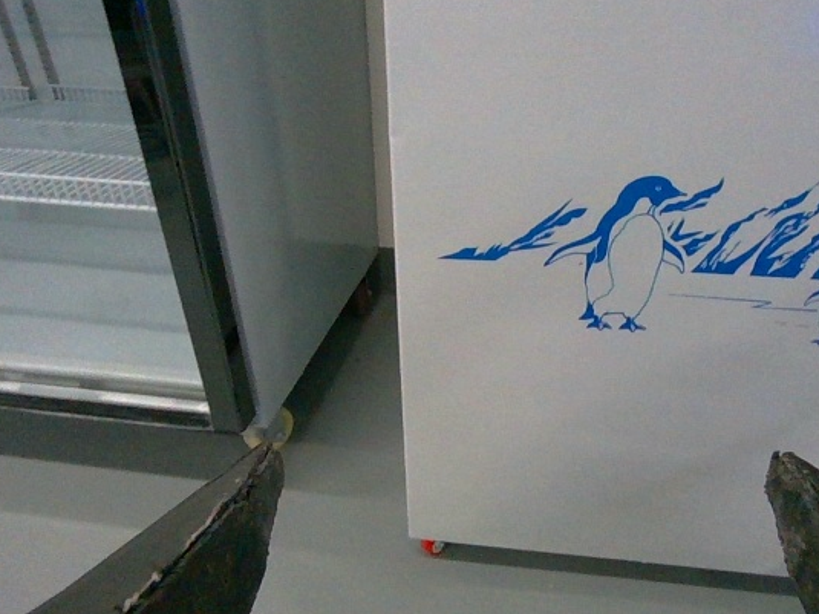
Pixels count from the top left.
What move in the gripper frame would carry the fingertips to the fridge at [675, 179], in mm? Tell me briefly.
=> Shift 132mm to the right, 43mm down and 335mm forward.
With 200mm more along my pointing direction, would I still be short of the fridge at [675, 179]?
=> Yes
